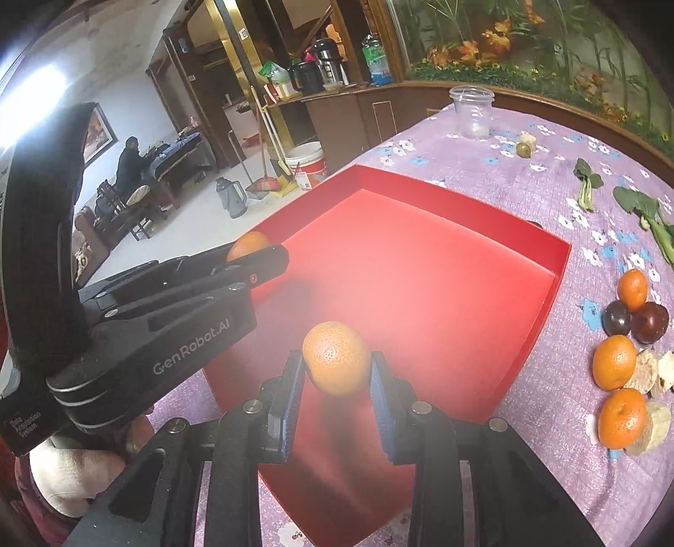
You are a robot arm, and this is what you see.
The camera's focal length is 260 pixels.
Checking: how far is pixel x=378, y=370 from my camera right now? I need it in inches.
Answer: 4.1
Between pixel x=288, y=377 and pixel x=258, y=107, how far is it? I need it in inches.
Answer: 85.5
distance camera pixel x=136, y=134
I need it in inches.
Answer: 108.9
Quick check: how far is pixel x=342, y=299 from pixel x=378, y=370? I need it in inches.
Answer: 3.7
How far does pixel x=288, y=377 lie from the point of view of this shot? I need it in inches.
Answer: 3.9
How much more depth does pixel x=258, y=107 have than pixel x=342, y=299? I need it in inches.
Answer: 55.1
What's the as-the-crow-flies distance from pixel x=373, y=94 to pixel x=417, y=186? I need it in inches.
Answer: 51.1
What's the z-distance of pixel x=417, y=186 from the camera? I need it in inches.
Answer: 8.6
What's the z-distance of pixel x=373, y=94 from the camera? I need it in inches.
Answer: 42.8
